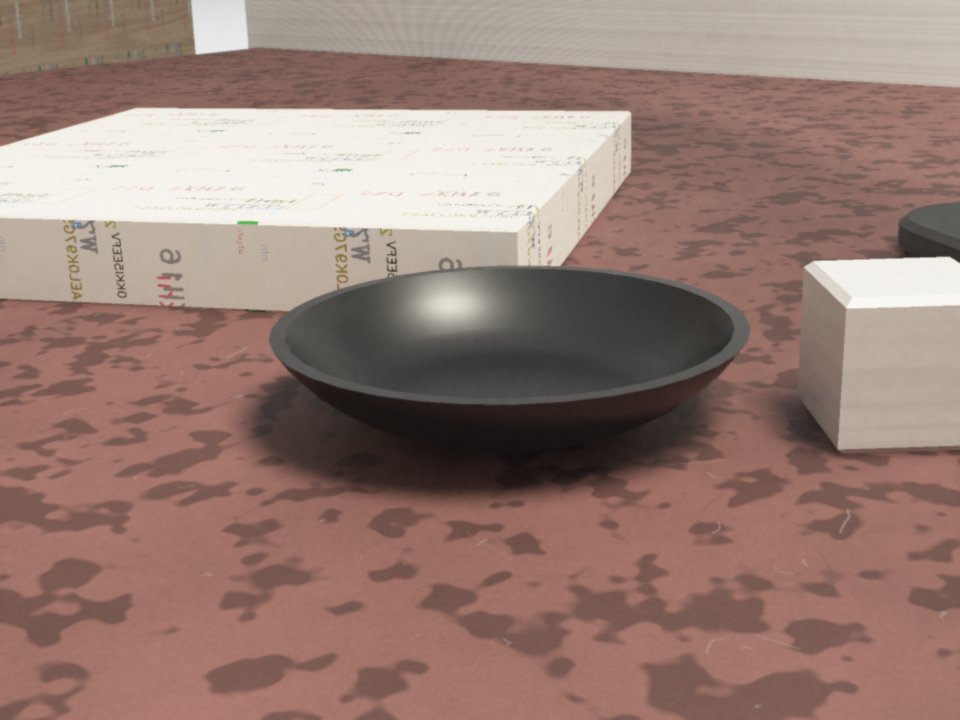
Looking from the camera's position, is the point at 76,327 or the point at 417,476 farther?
the point at 76,327

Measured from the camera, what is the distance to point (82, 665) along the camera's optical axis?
0.585 ft

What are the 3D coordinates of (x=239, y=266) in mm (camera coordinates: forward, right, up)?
(337, -61, 24)

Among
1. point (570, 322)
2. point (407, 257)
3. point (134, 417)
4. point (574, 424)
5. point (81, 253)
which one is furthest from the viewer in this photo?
point (81, 253)

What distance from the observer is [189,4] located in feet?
16.874

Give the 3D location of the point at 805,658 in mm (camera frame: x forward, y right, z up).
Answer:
(175, 43, -39)

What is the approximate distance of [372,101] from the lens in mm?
745

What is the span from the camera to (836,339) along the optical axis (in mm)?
238

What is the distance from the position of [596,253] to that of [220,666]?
0.236m

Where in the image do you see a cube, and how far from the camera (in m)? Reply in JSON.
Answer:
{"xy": [882, 353], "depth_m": 0.234}

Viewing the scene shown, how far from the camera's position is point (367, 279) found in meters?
0.330

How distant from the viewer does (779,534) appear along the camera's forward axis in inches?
8.29

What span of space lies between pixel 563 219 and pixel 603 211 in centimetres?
7.4

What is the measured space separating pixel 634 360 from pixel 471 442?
6.1cm

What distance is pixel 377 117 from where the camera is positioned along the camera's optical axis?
0.508 m

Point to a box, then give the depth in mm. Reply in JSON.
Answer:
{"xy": [294, 201], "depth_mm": 356}

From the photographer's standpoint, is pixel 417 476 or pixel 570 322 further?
pixel 570 322

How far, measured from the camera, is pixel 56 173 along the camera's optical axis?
1.335 feet

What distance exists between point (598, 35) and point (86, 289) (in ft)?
1.966
